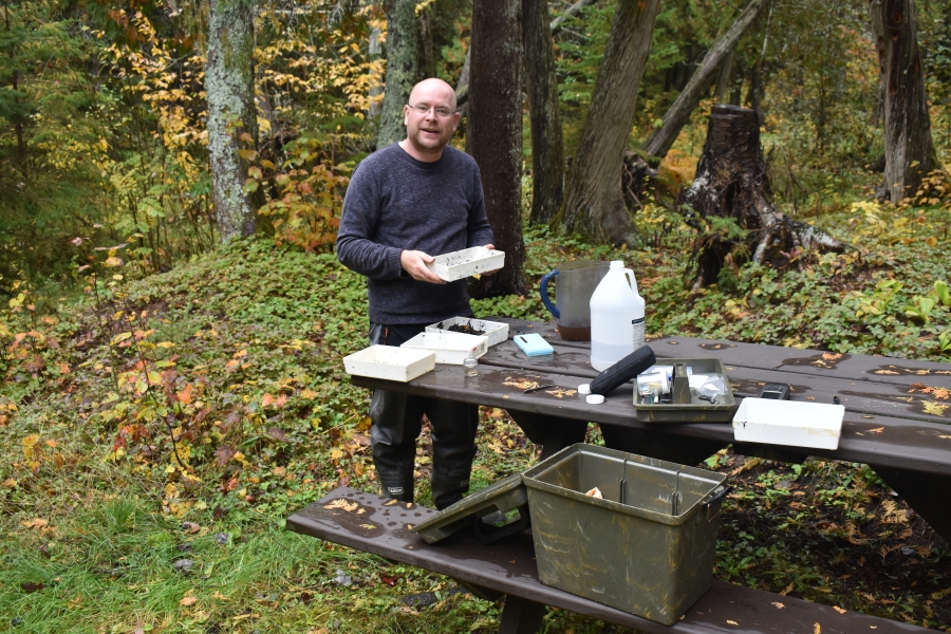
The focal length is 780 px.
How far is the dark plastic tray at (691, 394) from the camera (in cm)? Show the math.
Opposite edges: (632, 391), (732, 391)
Real size: about 31.8 cm
Size in the image = 732 - 632 = 100 px
Distance = focal length * real size / size in the image = 780 * 31.8 / 100 = 248.0 cm
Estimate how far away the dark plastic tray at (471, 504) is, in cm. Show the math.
Opposite edges: (420, 537), (526, 488)
Real size: about 38.9 cm
Size in the image = sqrt((526 - 420)^2 + (537 - 488)^2) = 117 px
Distance = focal length * real size / size in the image = 780 * 38.9 / 117 = 259.3 cm
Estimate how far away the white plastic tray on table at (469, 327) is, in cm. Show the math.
Opposite edges: (427, 326), (507, 339)
Real size: about 36.7 cm
Size in the image = sqrt((507 - 427)^2 + (339 - 326)^2) = 81 px
Distance = focal length * real size / size in the image = 780 * 36.7 / 81 = 353.4 cm
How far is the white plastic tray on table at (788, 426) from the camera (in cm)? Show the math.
Opposite edges: (733, 418), (841, 428)
Real size: about 32.7 cm
Size in the image = sqrt((841 - 733)^2 + (428 - 418)^2) = 108 px
Distance = focal length * real size / size in the image = 780 * 32.7 / 108 = 236.2 cm
